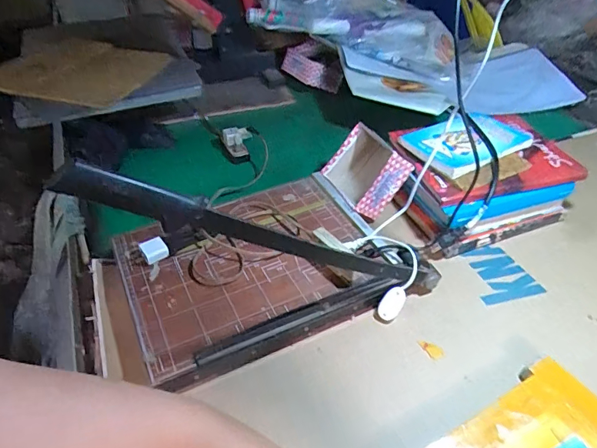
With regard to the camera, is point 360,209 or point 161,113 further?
point 161,113

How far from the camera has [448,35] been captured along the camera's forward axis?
46.58 inches

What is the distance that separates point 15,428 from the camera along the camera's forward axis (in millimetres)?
228

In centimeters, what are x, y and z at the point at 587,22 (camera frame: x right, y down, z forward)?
(134.7, -93.8, 206.2)

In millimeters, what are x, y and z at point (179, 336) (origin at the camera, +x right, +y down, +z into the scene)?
(-161, 153, 599)

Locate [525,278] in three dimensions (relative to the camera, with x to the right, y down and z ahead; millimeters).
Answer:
(365, 87, 712)

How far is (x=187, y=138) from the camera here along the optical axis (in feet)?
3.426

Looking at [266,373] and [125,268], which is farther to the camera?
[125,268]

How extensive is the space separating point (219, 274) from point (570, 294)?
0.548m

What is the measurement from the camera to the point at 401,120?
1.032 m

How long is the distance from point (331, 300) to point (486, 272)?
28.0 centimetres

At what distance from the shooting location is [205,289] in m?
0.661

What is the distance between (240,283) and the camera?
2.176 ft

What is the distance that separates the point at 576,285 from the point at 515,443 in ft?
1.047

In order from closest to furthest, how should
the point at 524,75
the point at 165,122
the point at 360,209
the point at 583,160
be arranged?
the point at 360,209 < the point at 583,160 < the point at 165,122 < the point at 524,75

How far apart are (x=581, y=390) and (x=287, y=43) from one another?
1.084 meters

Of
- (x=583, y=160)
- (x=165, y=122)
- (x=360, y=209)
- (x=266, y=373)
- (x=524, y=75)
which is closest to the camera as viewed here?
(x=266, y=373)

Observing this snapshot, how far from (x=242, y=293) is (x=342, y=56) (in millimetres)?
742

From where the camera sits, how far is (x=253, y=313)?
62.8 centimetres

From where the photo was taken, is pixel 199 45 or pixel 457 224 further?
pixel 199 45

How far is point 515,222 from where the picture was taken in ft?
2.521

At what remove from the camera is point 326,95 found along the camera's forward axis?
119.9cm

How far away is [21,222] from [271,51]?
1.237 metres
